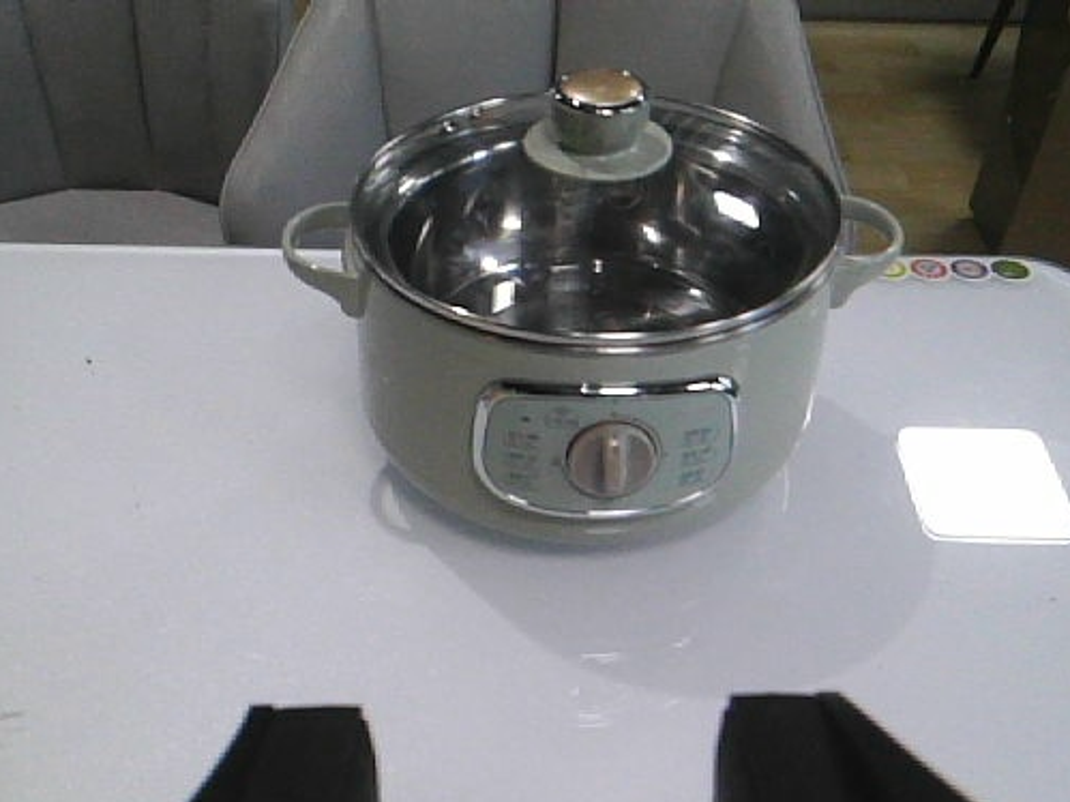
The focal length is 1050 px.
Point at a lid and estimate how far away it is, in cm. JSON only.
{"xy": [605, 166], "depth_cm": 48.7}
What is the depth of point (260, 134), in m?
0.811
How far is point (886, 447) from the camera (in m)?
0.605
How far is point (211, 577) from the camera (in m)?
0.529
